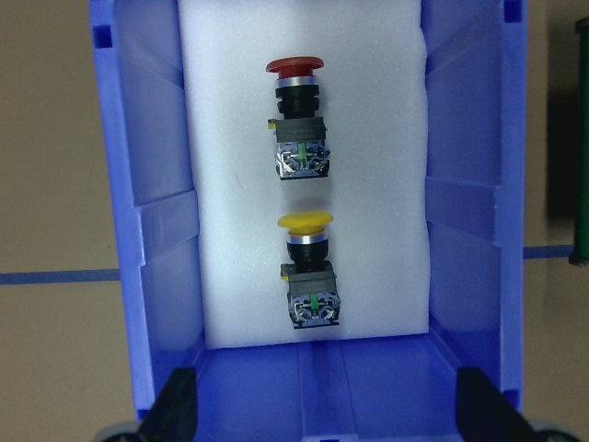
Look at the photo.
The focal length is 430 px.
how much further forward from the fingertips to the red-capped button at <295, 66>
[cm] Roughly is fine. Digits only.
13
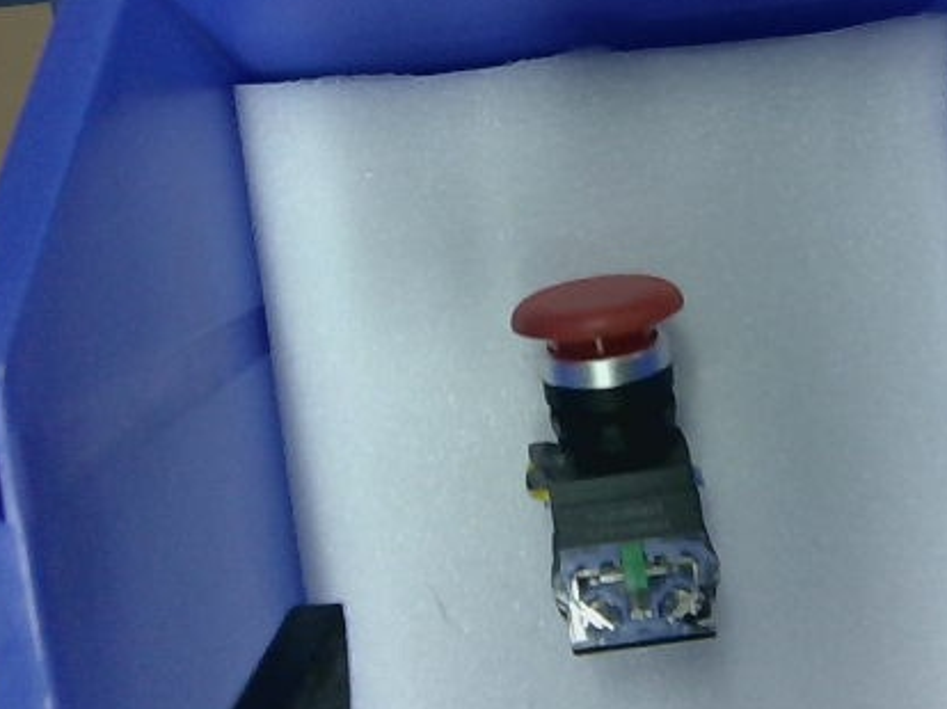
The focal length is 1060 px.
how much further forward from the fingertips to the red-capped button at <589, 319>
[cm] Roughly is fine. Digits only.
7
